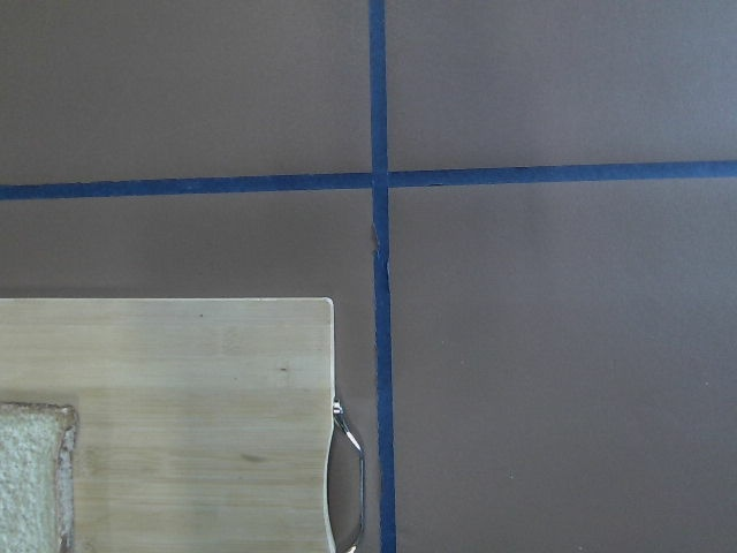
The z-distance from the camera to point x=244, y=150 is 34.4 centimetres.
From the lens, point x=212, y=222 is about 34.5 centimetres away.
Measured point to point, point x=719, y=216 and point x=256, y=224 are 29.4 centimetres apart.
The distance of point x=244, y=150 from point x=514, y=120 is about 17.4 centimetres.
